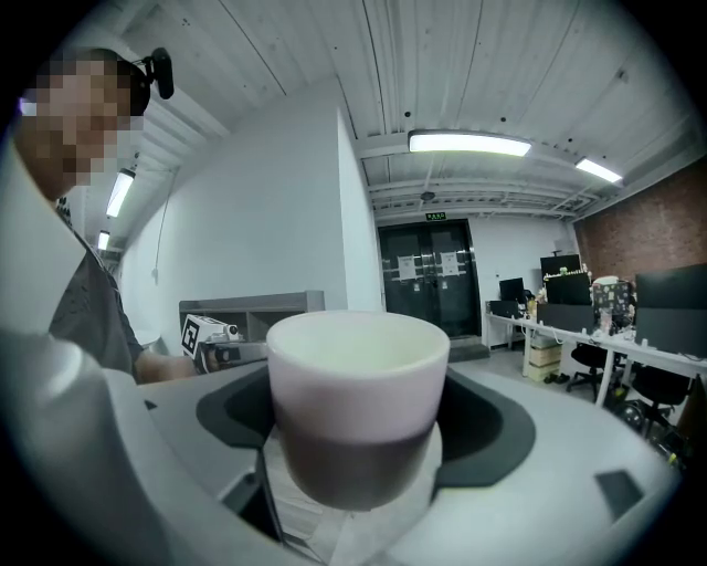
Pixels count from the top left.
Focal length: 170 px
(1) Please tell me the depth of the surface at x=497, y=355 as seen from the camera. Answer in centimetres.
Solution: 238.8 cm.
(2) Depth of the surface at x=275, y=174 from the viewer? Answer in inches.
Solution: 29.8 in.
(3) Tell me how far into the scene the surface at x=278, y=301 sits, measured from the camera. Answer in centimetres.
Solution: 64.3 cm.
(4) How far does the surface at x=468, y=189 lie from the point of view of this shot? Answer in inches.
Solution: 79.1 in.
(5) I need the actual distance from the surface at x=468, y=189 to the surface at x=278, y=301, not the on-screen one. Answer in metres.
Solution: 2.821 m.
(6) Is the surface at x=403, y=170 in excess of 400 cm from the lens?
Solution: Nope.
